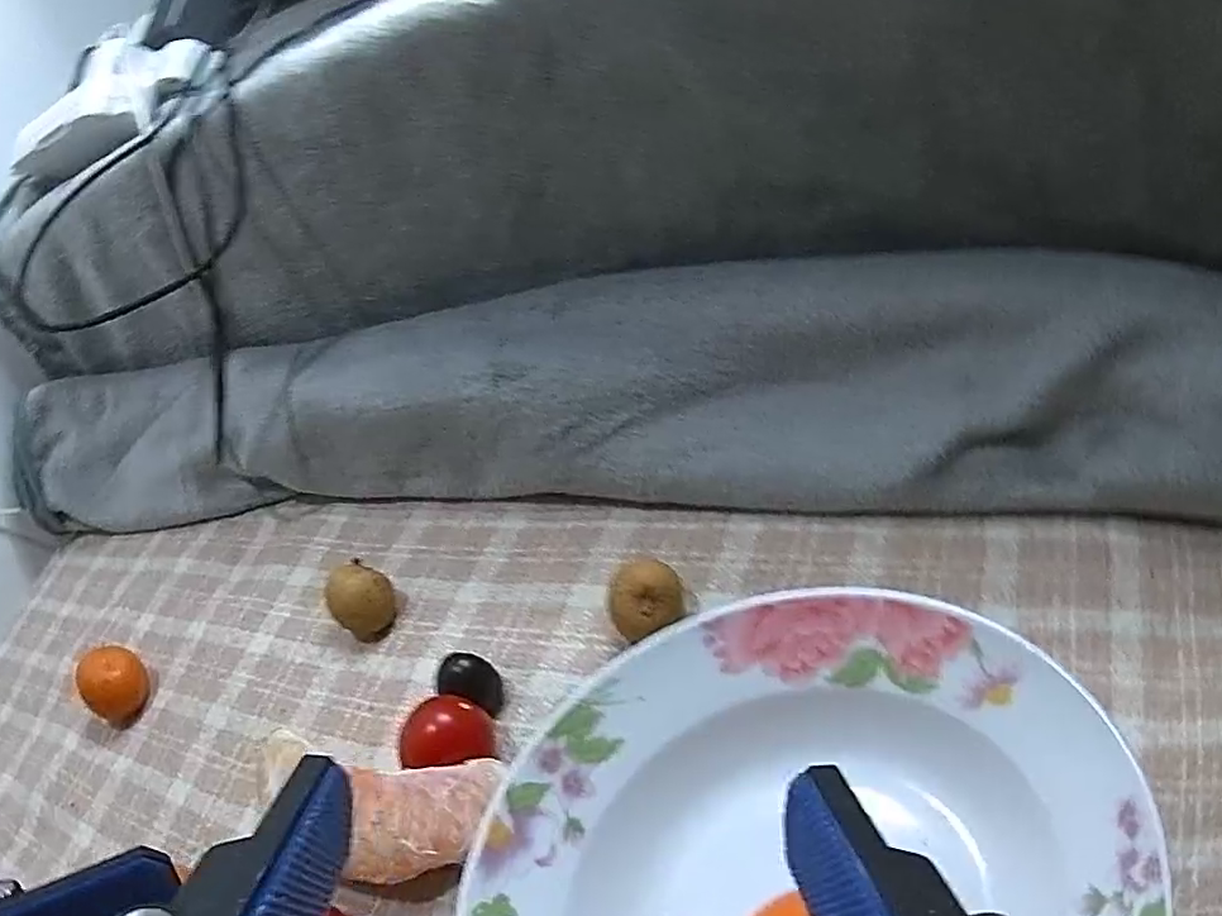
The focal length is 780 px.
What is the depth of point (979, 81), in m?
0.179
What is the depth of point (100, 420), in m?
0.428
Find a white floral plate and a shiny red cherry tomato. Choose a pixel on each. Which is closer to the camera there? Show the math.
White floral plate: pixel (629, 845), depth ~ 20.8 cm
Shiny red cherry tomato: pixel (445, 731), depth ~ 24.0 cm
Compare the depths: 20.8 < 24.0
Closer: white floral plate
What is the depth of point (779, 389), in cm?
26.4
